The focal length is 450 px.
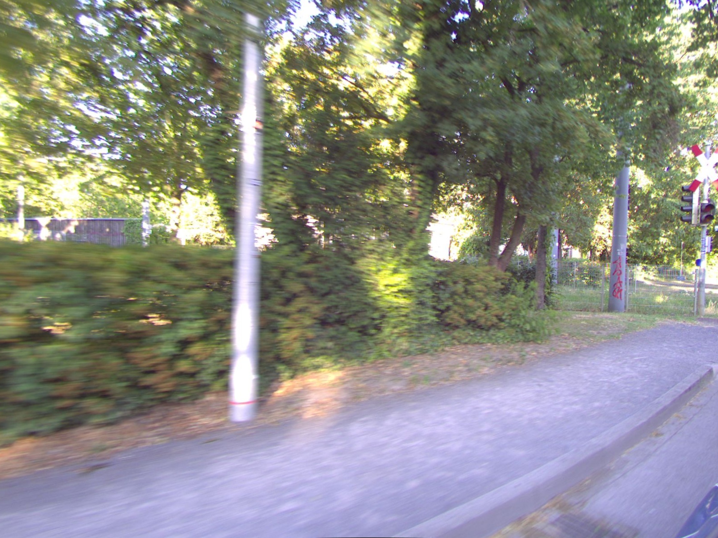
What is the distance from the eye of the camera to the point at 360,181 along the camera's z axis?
18.3 feet

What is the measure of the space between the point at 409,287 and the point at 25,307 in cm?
379

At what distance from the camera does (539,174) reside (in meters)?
7.62

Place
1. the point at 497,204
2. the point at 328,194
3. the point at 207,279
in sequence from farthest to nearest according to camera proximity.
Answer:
the point at 497,204 > the point at 328,194 > the point at 207,279

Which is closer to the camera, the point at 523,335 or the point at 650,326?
the point at 523,335

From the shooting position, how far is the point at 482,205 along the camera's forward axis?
368 inches

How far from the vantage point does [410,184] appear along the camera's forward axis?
6.13 meters

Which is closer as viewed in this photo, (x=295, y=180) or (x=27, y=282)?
(x=27, y=282)

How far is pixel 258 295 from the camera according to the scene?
14.2 ft

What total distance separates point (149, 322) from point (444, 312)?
402 centimetres

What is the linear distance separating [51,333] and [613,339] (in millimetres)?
7801

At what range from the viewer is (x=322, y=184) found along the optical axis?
15.2 ft

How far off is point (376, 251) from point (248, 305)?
173 centimetres

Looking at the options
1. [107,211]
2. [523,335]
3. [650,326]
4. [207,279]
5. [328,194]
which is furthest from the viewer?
[107,211]

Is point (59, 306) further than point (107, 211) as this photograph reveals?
No

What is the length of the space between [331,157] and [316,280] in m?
1.64

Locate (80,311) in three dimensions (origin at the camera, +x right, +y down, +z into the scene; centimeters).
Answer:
(-182, 27, 299)

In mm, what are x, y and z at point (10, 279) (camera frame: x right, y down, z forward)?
(-2142, 59, 2811)

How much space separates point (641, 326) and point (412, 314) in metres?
5.98

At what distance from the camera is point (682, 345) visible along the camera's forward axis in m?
7.53

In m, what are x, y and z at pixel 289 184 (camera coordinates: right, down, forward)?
(-0.72, -0.84, 4.64)

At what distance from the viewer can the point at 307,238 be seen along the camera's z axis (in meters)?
4.78

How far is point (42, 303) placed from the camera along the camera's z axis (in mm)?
2872
